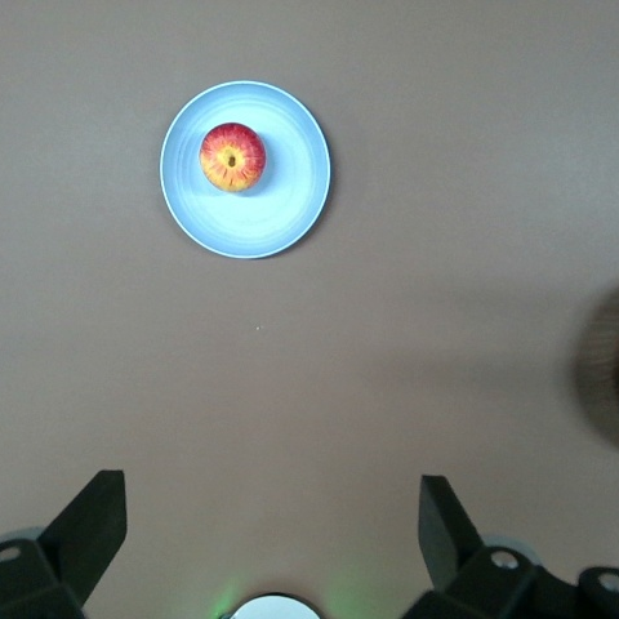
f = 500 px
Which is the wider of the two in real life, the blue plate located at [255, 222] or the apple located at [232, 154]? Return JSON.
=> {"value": "blue plate"}
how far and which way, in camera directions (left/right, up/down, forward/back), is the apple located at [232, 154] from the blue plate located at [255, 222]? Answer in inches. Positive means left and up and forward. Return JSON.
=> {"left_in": 0.7, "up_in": 2.4, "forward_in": -2.5}
